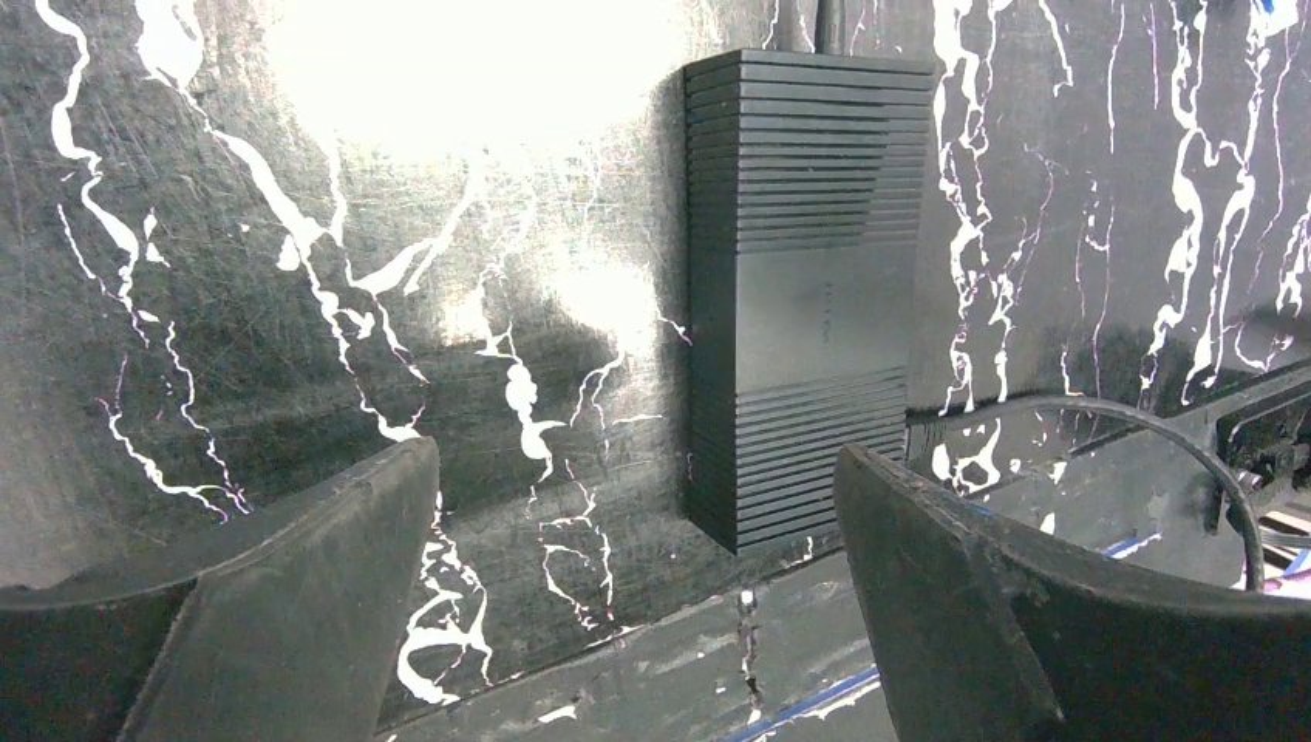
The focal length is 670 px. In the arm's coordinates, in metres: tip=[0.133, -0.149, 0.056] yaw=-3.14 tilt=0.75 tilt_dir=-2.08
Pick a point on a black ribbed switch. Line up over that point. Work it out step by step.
Black ribbed switch: pixel (807, 122)
Where the gripper would land: (564, 400)
Offset right in the picture ≈ 0.060 m
Offset up in the picture ≈ 0.076 m
Picture right, in the arm's axes = (cos(yaw), sin(yaw)) = (cos(-3.14), sin(-3.14)) = (-1.000, -0.002)
Picture up, in the arm's axes = (-sin(yaw), cos(yaw)) = (0.002, -1.000)
Move = offset right · picture right + offset up · picture up = 0.060 · (-1.000, -0.002) + 0.076 · (0.002, -1.000) = (-0.060, -0.076) m
Target = tip + move = (0.133, -0.149) + (-0.060, -0.076) = (0.073, -0.225) m
Distance to move = √((-0.060)² + (-0.076)²) = 0.097 m
Lined up already (within 0.02 m)? 0.097 ≥ 0.02, so no
